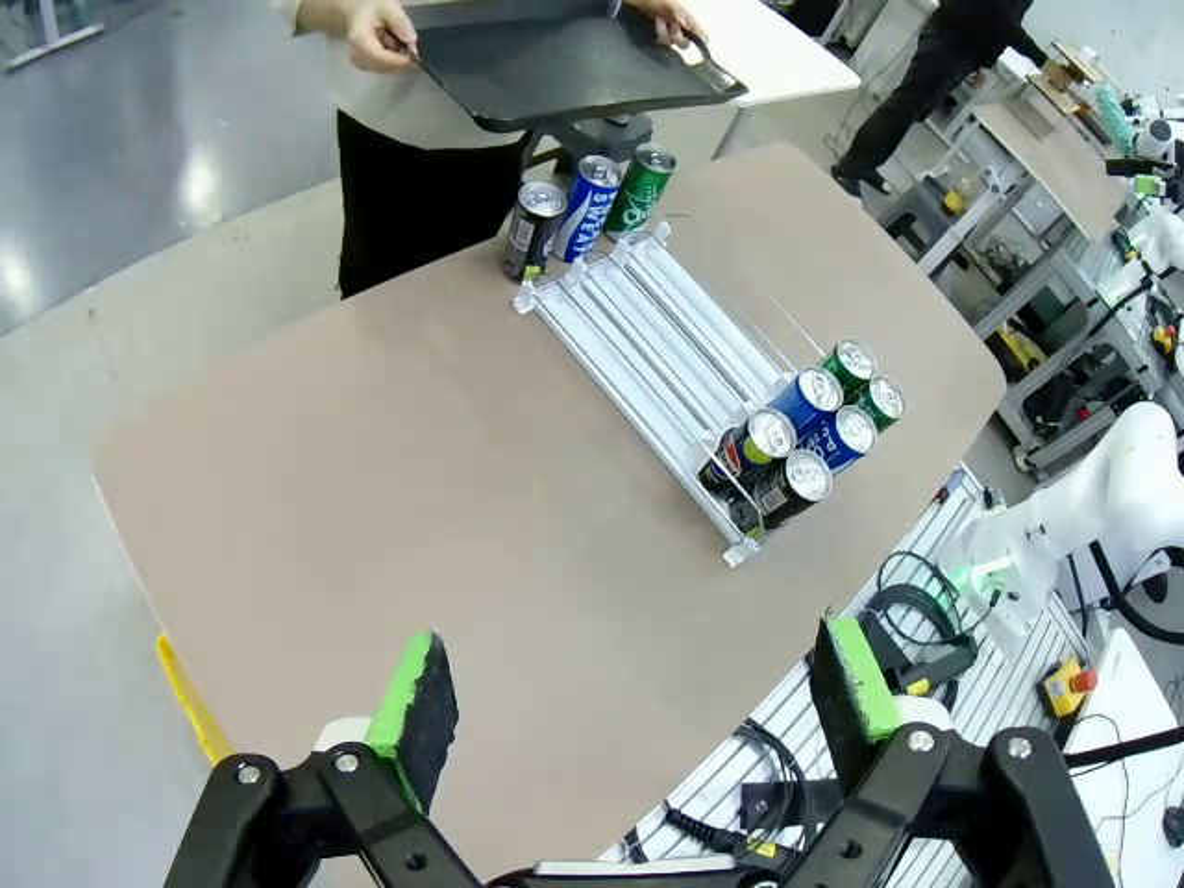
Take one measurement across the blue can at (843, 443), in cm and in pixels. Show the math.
Physical size ≈ 5.1 cm
Edge pixels: (824, 419), (857, 459)
Apparent size = √((857 - 824)² + (459 - 419)²) = 52 px
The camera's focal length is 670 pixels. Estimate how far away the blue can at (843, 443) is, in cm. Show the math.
Distance from the camera = focal length × physical size / apparent size = 670 × 5.1 / 52 = 65.7 cm
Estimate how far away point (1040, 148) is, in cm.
177.3
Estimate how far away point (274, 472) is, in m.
0.578
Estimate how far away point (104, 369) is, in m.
1.402
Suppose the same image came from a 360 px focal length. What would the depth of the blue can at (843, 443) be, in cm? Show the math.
Distance from the camera = focal length × physical size / apparent size = 360 × 5.1 / 52 = 35.3 cm
